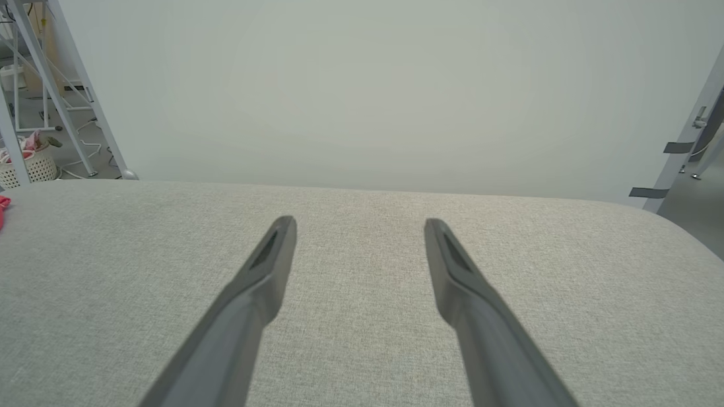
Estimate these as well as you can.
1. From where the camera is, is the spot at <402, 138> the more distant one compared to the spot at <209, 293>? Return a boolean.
True
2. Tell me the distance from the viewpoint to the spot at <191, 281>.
Estimated at 12.1 inches.
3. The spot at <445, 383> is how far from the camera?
The depth is 9.1 inches.
